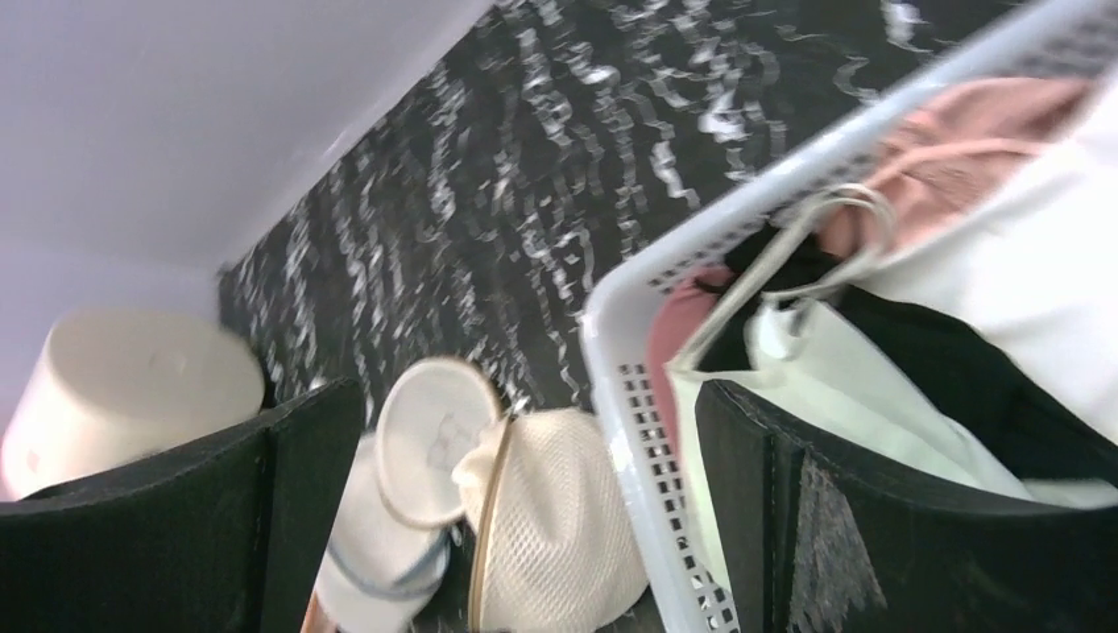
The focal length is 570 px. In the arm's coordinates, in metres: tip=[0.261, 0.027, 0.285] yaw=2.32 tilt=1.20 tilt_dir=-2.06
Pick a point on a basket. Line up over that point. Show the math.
Basket: pixel (1054, 38)
Going straight down, the gripper lands at: (820, 414)
Gap right in the image: about 0.131 m
Gap up in the image: about 0.145 m
Image right, in the arm's axes = (cos(yaw), sin(yaw)) = (cos(2.32), sin(2.32)) = (-0.681, 0.732)
Image up, in the arm's axes = (-sin(yaw), cos(yaw)) = (-0.732, -0.681)
Move = gap right * image right + gap up * image up = 0.131 * (-0.681, 0.732) + 0.145 * (-0.732, -0.681) = (-0.195, -0.003) m
New position = tip + move = (0.261, 0.027) + (-0.195, -0.003) = (0.066, 0.024) m
Length of the move = sqrt((-0.195)^2 + (-0.003)^2) = 0.195 m
Lined up before the move (within 0.02 m)? 0.195 >= 0.02, so no
